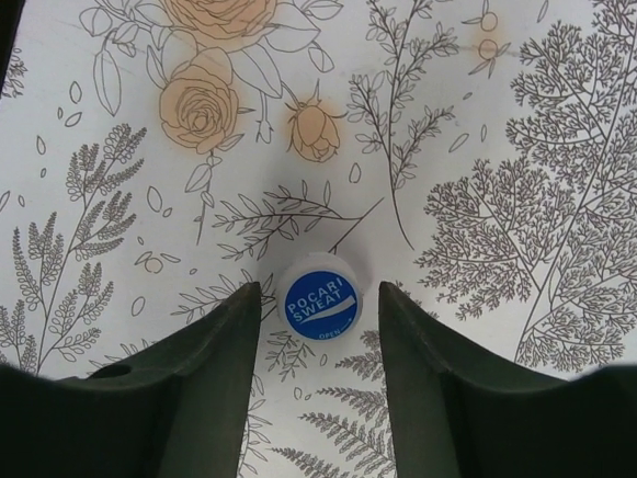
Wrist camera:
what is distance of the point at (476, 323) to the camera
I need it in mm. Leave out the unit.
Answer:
167
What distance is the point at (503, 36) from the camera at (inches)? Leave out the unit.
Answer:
6
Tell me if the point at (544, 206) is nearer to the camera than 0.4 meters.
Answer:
Yes.
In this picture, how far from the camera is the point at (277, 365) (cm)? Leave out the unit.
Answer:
16
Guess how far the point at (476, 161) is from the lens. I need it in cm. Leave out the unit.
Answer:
16
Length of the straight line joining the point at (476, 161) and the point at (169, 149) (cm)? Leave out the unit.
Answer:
11
